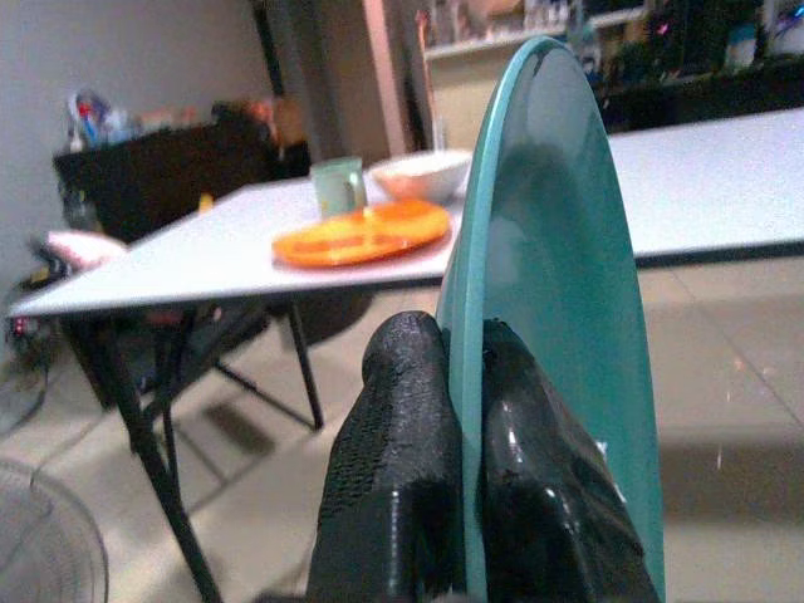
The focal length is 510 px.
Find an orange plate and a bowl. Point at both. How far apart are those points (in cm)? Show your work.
Orange plate: at (372, 233), depth ~ 66.3 cm
Bowl: at (429, 175), depth ~ 71.2 cm
Difference in the image plane ~ 11.5 cm
Depth difference = 71.2 - 66.3 = 4.9 cm
Total distance = sqrt(difference in the image plane**2 + depth difference**2) = sqrt(11.5**2 + 4.9**2) = 12.5 cm
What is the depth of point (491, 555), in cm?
6.0
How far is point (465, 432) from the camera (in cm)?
6.5
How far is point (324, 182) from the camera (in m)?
0.739
